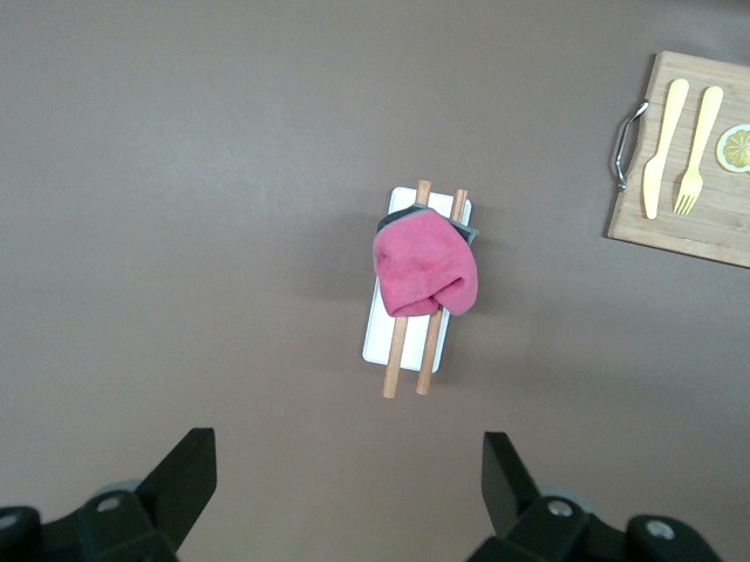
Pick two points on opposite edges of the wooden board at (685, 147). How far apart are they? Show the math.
True span ~ 24.5 cm
Edge pixels: (678, 251), (693, 56)
Apparent span = sqrt((693 - 678)**2 + (251 - 56)**2) = 196 px
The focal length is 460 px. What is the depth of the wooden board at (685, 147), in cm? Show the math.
Depth = focal length * true span / apparent span = 460 * 24.5 / 196 = 57.5 cm
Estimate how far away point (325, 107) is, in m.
0.597
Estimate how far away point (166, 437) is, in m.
0.657
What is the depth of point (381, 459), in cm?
65.1
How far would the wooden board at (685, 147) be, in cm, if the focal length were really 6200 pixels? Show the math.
Depth = focal length * true span / apparent span = 6200 * 24.5 / 196 = 775.0 cm
